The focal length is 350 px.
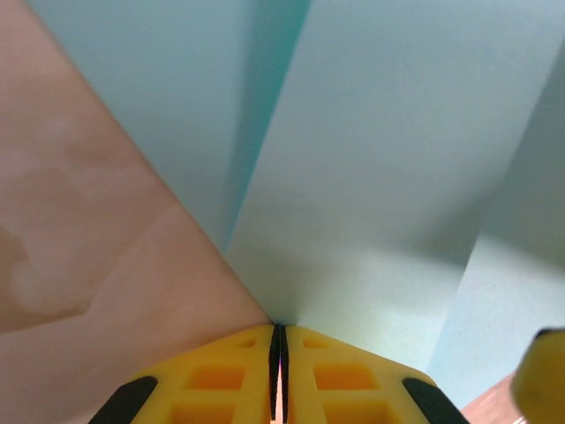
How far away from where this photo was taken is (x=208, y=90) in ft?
0.213

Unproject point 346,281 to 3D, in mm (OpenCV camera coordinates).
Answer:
(20, 19, 98)

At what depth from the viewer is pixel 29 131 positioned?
5.5 centimetres

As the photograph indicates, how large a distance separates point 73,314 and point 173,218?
2.7cm

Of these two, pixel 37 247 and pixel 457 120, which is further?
pixel 457 120

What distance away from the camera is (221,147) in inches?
2.74

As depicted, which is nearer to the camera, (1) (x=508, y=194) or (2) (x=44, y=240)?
(2) (x=44, y=240)

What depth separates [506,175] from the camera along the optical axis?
112 mm

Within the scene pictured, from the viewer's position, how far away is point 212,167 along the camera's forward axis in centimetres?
7.0

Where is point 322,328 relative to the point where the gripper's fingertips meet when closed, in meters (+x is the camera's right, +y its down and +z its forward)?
(0.013, -0.002, 0.007)

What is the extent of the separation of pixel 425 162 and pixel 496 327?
0.094 metres

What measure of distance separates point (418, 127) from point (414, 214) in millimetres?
25

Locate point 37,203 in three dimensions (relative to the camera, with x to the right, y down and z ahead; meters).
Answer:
(-0.041, -0.002, 0.059)

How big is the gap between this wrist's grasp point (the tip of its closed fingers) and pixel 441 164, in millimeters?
67

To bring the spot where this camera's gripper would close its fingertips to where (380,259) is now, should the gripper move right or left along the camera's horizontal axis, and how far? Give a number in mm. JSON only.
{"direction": "right", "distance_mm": 30}

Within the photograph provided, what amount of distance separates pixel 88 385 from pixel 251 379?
38 millimetres

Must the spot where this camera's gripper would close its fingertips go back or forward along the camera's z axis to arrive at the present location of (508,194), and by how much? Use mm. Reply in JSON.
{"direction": "forward", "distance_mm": 22}

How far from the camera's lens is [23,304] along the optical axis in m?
0.063

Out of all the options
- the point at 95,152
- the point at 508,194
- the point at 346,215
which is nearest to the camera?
the point at 95,152

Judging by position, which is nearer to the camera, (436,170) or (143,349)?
(143,349)

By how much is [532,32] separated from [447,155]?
4.1 centimetres

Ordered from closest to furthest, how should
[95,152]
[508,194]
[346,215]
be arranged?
[95,152], [346,215], [508,194]

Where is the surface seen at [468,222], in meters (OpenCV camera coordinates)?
(0.062, 0.002, 0.112)

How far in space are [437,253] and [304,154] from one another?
62 mm

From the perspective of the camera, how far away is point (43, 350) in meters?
0.068

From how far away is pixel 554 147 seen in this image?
0.118 meters

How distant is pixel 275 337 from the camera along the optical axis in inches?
3.32
